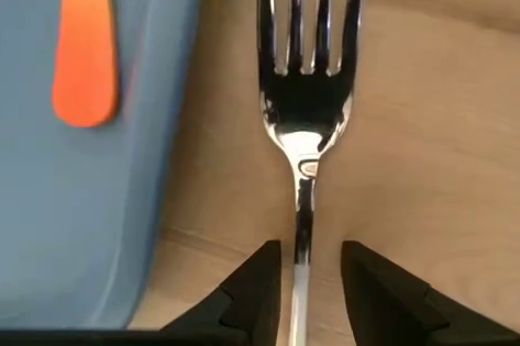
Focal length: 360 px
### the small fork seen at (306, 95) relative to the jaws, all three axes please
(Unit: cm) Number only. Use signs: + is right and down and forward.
-0.5, -4.7, 0.0

